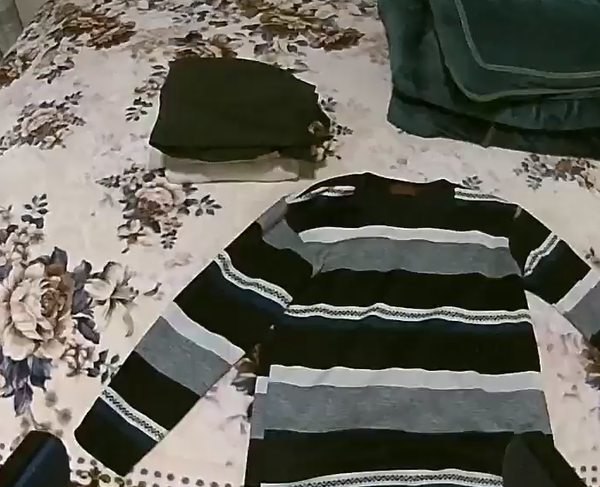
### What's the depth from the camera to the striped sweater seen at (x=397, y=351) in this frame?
30.2 inches.

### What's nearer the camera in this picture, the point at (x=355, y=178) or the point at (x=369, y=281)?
The point at (x=369, y=281).

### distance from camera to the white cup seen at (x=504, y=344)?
I don't see any white cup in this image.

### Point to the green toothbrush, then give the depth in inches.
There isn't a green toothbrush in this view.

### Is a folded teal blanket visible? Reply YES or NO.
YES.

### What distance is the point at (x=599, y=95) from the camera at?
35.5 inches.

